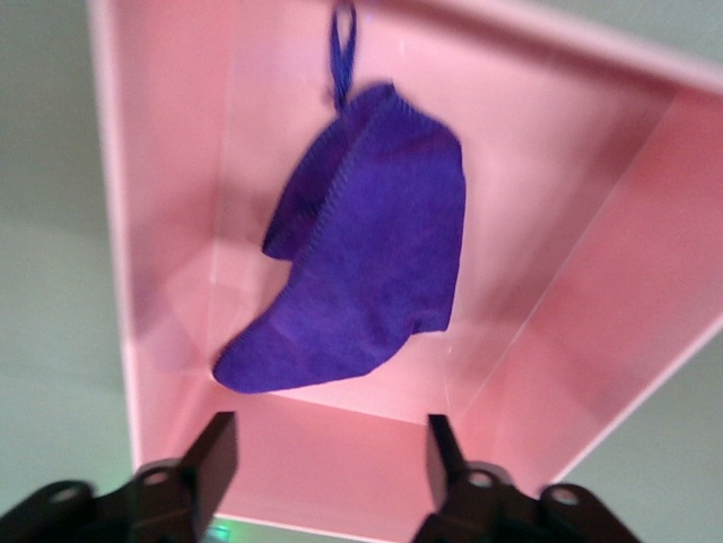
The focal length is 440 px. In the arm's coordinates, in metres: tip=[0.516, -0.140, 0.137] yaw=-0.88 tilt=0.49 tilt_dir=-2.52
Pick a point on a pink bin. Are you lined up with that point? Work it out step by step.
Pink bin: at (611, 283)
Spot straight below the gripper: (348, 278)
Gap right in the image ≈ 0.142 m
Gap up in the image ≈ 0.004 m
Image right, in the arm's axes = (cos(yaw), sin(yaw)) = (cos(-0.88), sin(-0.88)) = (0.637, -0.771)
Image up, in the arm's axes = (-sin(yaw), cos(yaw)) = (0.771, 0.637)
Move = gap right × image right + gap up × image up = 0.142 × (0.637, -0.771) + 0.004 × (0.771, 0.637) = (0.094, -0.107) m
Target = tip + move = (0.516, -0.140) + (0.094, -0.107) = (0.610, -0.247) m
Length of the move = √(0.094² + (-0.107)²) = 0.142 m
Lined up (within 0.02 m)? 0.142 ≥ 0.02, so no
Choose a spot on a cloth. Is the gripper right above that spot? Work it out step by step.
Cloth: at (362, 250)
Spot straight below the gripper: (348, 278)
Gap right in the image ≈ 0.007 m
Gap up in the image ≈ 0.018 m
Image right, in the arm's axes = (cos(yaw), sin(yaw)) = (cos(-0.88), sin(-0.88)) = (0.637, -0.771)
Image up, in the arm's axes = (-sin(yaw), cos(yaw)) = (0.771, 0.637)
Move = gap right × image right + gap up × image up = 0.007 × (0.637, -0.771) + 0.018 × (0.771, 0.637) = (0.018, 0.006) m
Target = tip + move = (0.516, -0.140) + (0.018, 0.006) = (0.534, -0.134) m
Length of the move = √(0.018² + 0.006²) = 0.019 m
Lined up (within 0.02 m)? 0.019 < 0.02, so yes
